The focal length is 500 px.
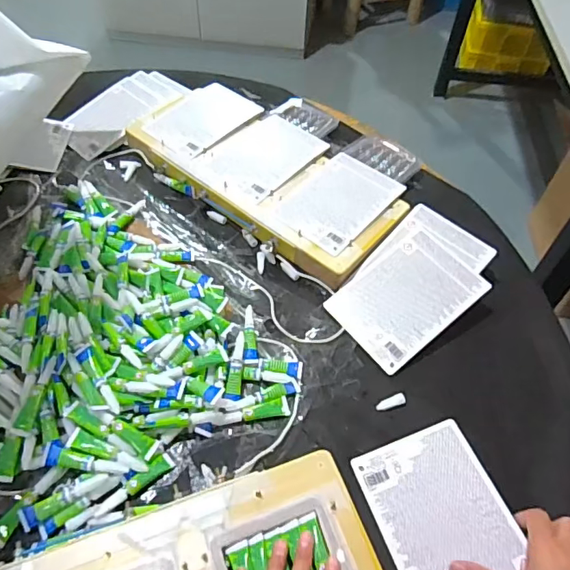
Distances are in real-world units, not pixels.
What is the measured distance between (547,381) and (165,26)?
8.052 ft

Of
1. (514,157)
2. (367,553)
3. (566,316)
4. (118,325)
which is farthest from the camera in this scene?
(514,157)

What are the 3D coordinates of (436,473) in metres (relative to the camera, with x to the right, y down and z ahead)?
(0.147, 0.182, 0.514)

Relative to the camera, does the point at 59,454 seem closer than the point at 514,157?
Yes

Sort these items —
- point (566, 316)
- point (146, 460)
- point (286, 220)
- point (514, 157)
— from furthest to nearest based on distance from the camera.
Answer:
1. point (514, 157)
2. point (566, 316)
3. point (286, 220)
4. point (146, 460)

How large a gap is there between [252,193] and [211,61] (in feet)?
6.744

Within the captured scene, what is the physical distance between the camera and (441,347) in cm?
59.9

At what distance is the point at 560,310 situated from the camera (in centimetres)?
156.6

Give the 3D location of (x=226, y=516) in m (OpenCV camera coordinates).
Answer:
(-0.052, 0.202, 0.455)

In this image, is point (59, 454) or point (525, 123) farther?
point (525, 123)

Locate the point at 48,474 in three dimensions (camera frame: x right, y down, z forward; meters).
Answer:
(-0.228, 0.181, 0.485)

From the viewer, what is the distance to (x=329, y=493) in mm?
472

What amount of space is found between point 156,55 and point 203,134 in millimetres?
2059

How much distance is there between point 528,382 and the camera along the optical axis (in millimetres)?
578

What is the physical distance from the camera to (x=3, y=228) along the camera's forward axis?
672mm

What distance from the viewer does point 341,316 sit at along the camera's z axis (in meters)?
0.619

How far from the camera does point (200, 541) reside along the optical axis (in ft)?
1.447

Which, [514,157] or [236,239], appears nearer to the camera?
[236,239]

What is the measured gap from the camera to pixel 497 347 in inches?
23.54

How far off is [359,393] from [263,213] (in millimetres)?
264

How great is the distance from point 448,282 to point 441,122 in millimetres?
1864

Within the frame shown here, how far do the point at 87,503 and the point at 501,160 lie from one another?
6.720 ft

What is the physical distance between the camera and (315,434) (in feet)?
1.765
